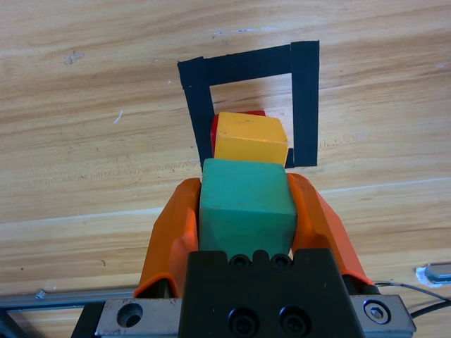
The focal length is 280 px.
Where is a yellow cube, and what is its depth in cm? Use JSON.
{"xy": [246, 137], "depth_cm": 14.5}
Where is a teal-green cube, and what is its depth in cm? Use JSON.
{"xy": [248, 216], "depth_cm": 11.3}
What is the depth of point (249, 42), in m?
0.196
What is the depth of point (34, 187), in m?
0.267
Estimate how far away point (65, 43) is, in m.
0.200
